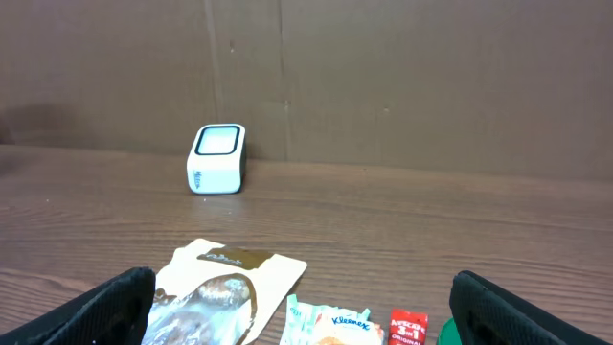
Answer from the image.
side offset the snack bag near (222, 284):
left: 9.1 centimetres
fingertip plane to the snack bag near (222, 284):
18.7 centimetres
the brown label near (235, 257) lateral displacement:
left: 8.5 centimetres
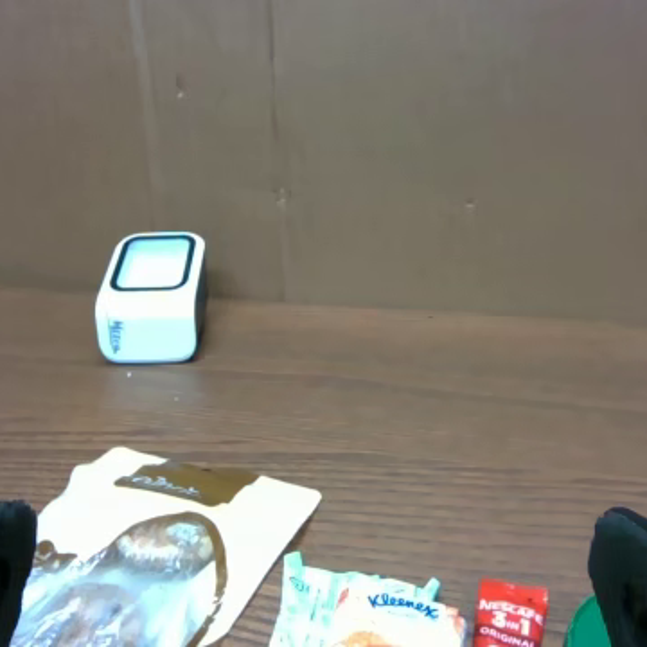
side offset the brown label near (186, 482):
left: 8.5 centimetres
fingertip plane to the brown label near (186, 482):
22.9 centimetres
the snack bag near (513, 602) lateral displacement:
right: 9.6 centimetres
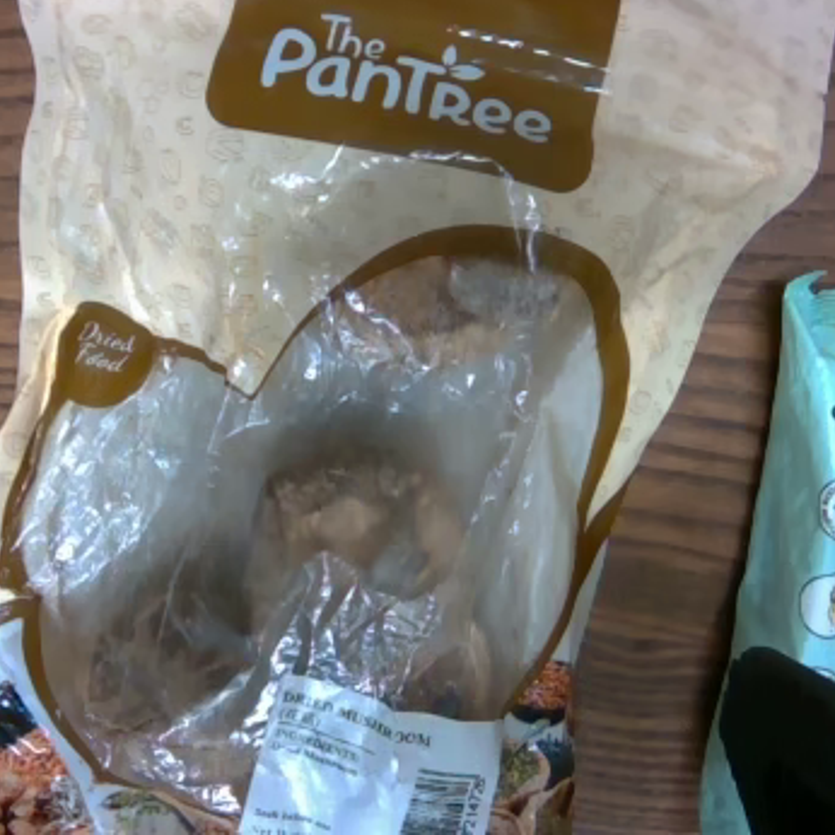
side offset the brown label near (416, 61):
right: 1.2 centimetres
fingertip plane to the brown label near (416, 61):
9.1 centimetres
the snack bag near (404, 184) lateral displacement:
right: 1.0 centimetres
